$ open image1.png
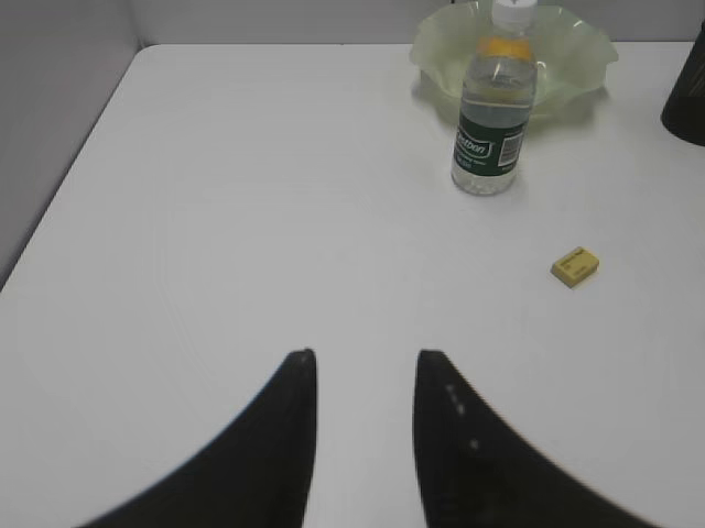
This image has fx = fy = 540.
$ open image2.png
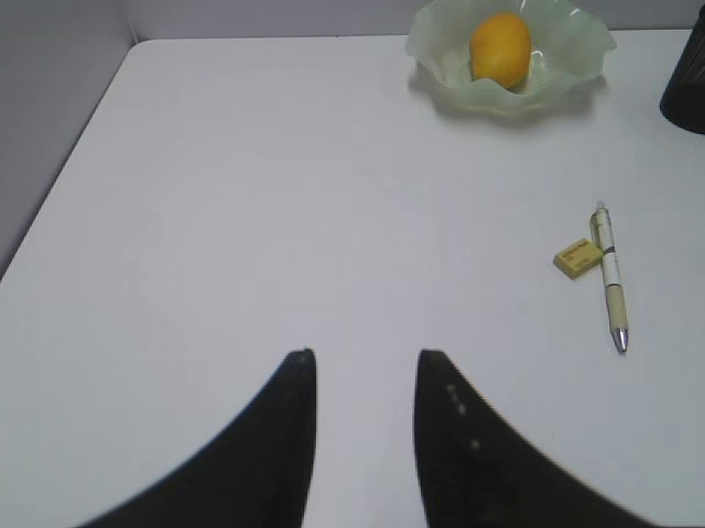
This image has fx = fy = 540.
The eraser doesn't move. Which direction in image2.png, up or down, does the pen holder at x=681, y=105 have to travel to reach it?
down
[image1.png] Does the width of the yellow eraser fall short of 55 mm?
Yes
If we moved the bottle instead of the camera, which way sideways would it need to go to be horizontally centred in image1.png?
left
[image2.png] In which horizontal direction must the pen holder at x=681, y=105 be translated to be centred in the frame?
left
